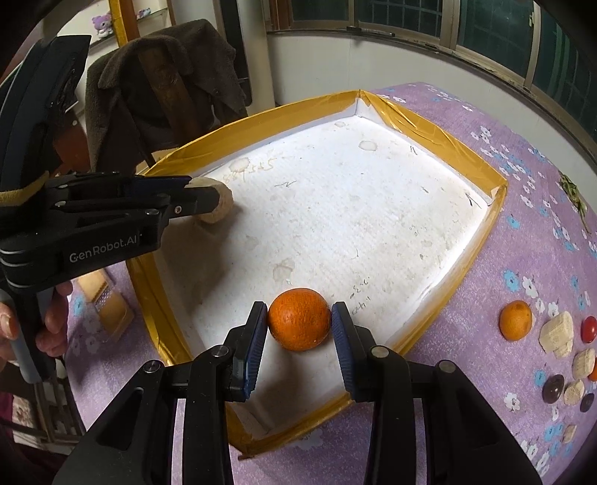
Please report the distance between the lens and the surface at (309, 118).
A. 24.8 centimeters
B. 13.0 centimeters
A. 24.8 centimeters
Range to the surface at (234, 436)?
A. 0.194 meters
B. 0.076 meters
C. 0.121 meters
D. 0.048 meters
B. 0.076 meters
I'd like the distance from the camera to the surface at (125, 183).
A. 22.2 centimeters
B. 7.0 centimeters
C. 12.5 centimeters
C. 12.5 centimeters
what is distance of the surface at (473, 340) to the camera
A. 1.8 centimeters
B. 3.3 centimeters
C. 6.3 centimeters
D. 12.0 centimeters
D. 12.0 centimeters
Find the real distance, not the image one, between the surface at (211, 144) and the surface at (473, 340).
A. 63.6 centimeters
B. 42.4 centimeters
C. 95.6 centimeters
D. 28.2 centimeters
D. 28.2 centimeters
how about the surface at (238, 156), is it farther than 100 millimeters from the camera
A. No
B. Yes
B. Yes
